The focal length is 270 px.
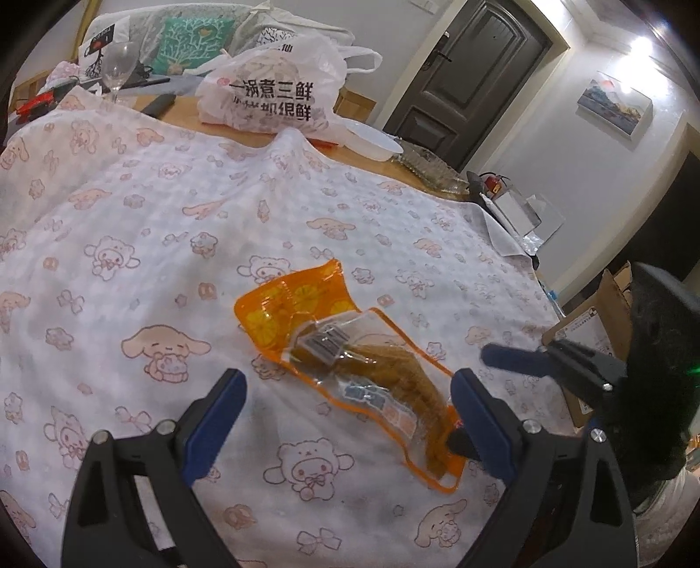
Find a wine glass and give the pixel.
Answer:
(118, 61)

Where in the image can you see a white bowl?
(372, 140)

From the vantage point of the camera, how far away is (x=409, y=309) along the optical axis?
8.76 inches

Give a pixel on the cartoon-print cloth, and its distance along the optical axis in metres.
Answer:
(131, 227), 0.145 metres

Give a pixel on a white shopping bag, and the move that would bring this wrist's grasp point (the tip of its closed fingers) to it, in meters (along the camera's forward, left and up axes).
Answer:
(271, 96), offset (0.135, 0.100, 0.293)

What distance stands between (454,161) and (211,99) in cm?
230.5

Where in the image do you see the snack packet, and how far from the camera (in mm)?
(350, 358), 150 mm

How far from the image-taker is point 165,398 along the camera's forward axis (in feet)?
0.323

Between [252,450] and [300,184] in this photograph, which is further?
[300,184]

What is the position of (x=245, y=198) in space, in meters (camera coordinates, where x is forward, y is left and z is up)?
(0.185, 0.080, 0.075)

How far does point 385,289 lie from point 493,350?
0.334 feet

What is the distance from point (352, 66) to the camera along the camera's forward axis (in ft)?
3.799

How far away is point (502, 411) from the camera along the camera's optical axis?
0.078 m

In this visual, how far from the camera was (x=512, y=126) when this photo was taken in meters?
1.537

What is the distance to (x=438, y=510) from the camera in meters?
0.119

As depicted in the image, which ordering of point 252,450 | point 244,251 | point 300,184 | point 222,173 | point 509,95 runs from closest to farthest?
point 252,450
point 244,251
point 222,173
point 300,184
point 509,95

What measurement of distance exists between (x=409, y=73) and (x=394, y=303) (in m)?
1.787

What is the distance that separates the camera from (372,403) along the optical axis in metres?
0.144

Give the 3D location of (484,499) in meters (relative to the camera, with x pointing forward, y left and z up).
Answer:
(0.133, -0.098, -0.148)

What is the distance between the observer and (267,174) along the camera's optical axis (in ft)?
0.692

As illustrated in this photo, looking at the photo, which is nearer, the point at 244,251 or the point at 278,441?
the point at 278,441

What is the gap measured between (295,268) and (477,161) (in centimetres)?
234.9
